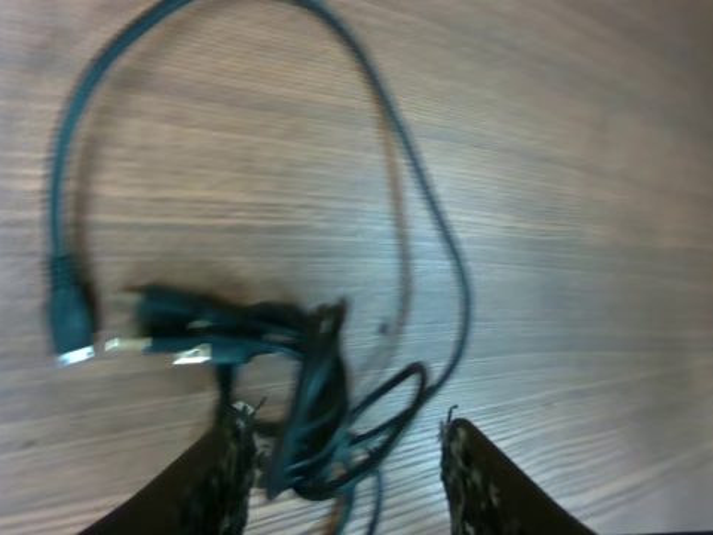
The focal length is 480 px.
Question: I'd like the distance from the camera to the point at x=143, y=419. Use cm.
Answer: 21.3

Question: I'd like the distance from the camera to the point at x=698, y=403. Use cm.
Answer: 52.3

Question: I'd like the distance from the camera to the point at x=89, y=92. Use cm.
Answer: 18.2

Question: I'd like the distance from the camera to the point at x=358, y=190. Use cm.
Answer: 25.2

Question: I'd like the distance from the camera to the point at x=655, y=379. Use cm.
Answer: 46.0

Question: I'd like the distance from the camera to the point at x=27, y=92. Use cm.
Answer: 17.2

